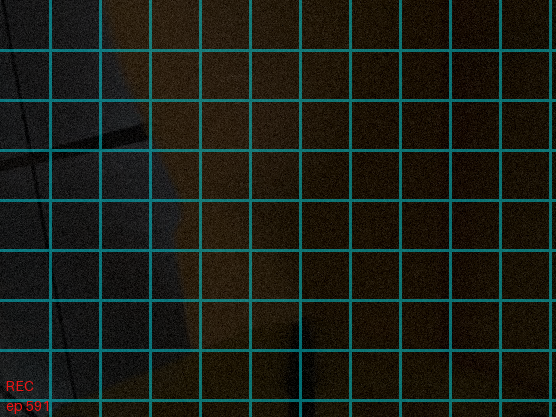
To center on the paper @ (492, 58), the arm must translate right.
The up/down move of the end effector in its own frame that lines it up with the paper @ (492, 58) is 4.8 cm up.
